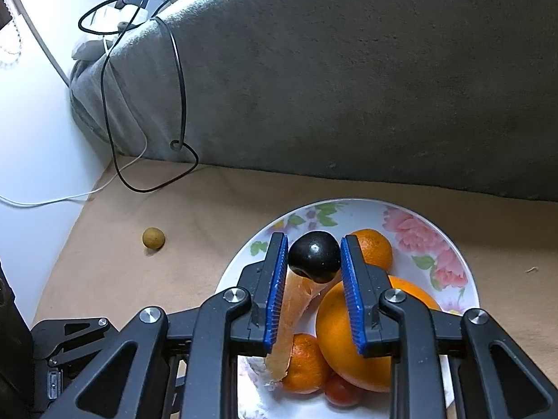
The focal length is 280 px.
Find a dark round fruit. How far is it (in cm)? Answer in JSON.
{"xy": [315, 252], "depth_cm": 11.4}
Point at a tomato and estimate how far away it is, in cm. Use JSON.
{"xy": [340, 393], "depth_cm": 12.2}
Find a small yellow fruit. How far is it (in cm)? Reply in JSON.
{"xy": [152, 238], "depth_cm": 27.0}
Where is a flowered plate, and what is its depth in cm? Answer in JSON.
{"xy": [433, 265], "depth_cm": 15.6}
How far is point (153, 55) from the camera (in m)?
0.21
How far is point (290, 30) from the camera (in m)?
0.15
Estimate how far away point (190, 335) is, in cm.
6.5
